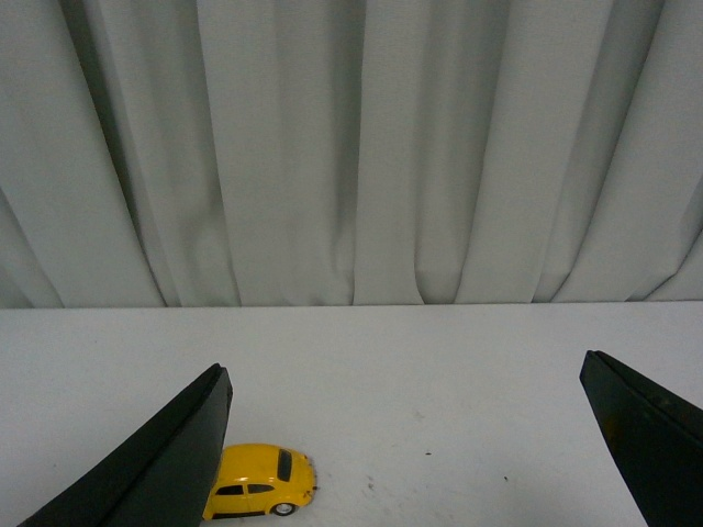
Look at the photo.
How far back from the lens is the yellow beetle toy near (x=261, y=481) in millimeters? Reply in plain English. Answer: Looks like 301 mm.
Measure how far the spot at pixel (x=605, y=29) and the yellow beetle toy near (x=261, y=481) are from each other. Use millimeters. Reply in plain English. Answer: 445 mm
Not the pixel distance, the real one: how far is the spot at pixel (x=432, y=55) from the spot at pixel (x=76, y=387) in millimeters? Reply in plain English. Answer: Roughly 448 mm.
